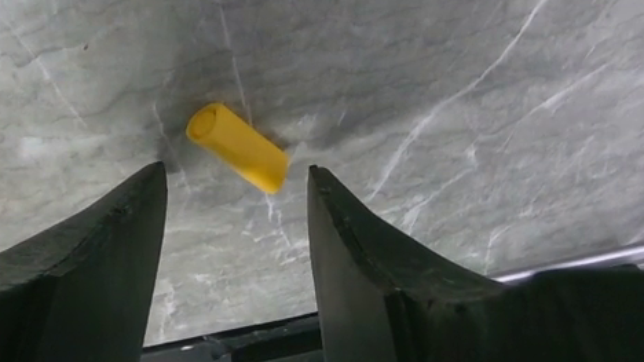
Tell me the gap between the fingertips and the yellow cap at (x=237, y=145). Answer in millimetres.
12
